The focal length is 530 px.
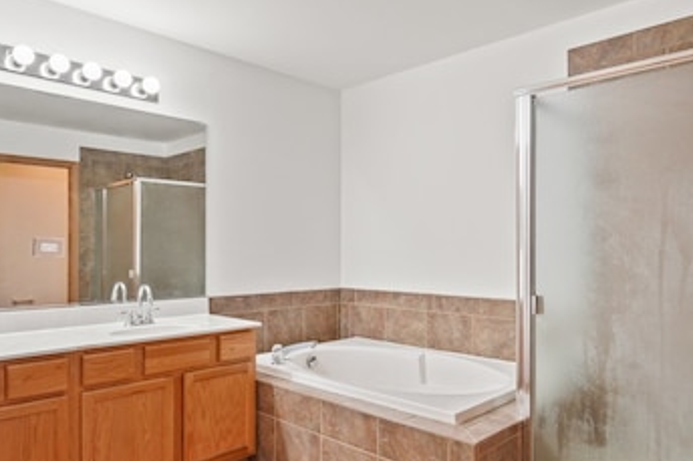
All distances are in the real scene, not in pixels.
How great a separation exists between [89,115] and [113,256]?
0.74m

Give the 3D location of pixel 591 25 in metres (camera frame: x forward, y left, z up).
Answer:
(2.82, -1.25, 1.04)

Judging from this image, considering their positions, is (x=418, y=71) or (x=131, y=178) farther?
(x=418, y=71)

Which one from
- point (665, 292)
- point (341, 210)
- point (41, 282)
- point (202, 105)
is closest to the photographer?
point (665, 292)

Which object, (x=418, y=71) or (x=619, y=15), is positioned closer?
(x=619, y=15)

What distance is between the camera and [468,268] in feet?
10.7

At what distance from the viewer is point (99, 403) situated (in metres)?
2.26

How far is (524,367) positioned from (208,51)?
2557 mm

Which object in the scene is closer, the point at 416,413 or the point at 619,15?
the point at 416,413

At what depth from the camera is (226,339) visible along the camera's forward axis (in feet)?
9.06

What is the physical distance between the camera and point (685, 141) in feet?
6.45

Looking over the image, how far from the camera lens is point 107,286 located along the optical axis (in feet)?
9.23

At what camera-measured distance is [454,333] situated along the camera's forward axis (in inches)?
130

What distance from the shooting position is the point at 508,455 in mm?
2172

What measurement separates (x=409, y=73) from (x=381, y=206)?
911 millimetres

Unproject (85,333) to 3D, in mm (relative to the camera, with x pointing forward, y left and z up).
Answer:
(2517, 1255, -499)

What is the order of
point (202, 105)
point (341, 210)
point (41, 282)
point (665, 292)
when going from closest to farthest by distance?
point (665, 292) < point (41, 282) < point (202, 105) < point (341, 210)

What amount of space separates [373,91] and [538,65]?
1238mm

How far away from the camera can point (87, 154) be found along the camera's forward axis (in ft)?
9.08

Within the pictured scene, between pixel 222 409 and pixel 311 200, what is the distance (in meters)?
1.67

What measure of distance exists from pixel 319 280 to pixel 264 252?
0.52m

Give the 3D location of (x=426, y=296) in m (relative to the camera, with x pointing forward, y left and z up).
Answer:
(3.47, -0.52, -0.44)

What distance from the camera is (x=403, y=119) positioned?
12.1 ft
